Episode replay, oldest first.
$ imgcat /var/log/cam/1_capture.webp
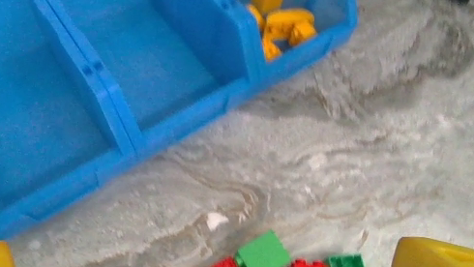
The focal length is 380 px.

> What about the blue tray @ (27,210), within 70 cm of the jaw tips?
Yes.
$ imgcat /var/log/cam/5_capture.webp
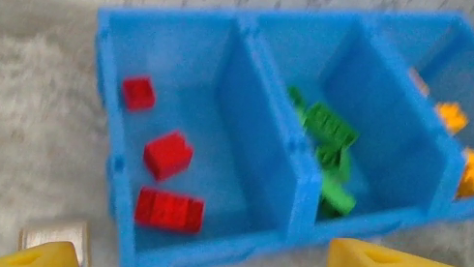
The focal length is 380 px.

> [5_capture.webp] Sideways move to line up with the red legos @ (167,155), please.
Left 3.3 cm.
